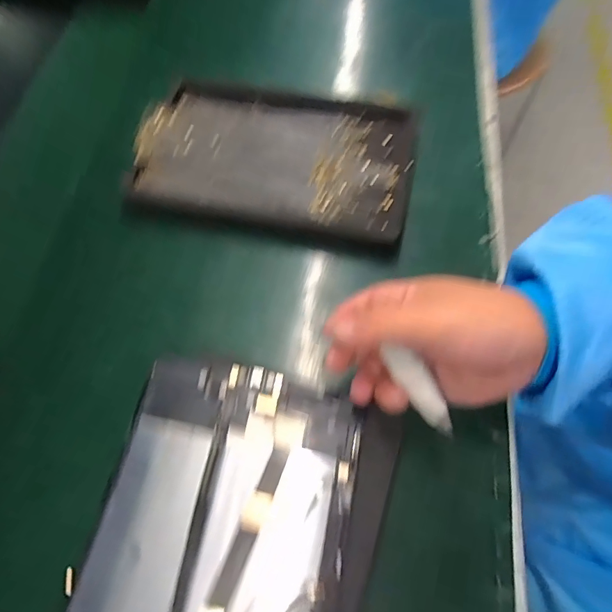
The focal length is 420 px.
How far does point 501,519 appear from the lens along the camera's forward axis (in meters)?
0.268

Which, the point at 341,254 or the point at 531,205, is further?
the point at 531,205

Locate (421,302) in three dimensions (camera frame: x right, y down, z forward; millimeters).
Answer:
(59, -2, 216)

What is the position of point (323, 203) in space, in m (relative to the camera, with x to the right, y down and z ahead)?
(0.015, -0.088, 0.361)

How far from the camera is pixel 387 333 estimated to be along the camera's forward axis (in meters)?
0.214

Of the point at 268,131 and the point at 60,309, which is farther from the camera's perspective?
the point at 60,309

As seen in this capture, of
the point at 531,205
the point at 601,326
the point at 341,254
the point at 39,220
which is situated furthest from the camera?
the point at 531,205

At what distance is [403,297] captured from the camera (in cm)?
23.0

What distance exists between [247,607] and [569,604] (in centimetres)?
17.9

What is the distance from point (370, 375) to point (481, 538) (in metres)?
0.129

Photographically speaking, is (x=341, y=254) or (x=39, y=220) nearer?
(x=341, y=254)

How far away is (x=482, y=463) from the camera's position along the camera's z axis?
28.2cm

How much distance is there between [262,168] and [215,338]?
218mm

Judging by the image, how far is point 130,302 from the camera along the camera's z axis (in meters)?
0.480

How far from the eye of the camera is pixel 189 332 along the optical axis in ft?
1.635

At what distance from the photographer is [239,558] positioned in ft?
0.806

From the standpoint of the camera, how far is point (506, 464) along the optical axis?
27.9cm

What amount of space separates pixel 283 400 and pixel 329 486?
6.0cm

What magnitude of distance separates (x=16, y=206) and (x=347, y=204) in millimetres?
346

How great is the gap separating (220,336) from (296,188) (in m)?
0.216

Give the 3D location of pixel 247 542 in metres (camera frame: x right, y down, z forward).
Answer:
(-0.035, 0.140, 0.248)

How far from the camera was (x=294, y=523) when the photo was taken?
251 mm

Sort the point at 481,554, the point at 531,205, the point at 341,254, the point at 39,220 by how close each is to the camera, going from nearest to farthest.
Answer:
1. the point at 481,554
2. the point at 341,254
3. the point at 39,220
4. the point at 531,205
